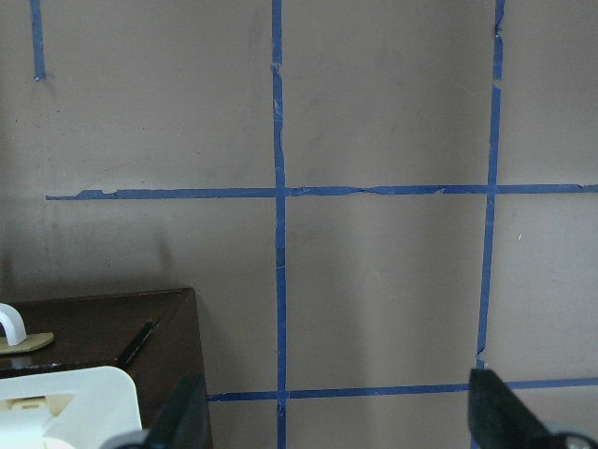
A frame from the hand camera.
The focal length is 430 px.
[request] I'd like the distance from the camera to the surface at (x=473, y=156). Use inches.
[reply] Approx. 19.1 inches.
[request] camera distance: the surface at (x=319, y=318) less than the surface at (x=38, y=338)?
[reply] No.
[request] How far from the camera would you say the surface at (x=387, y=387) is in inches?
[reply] Approx. 20.5 inches.
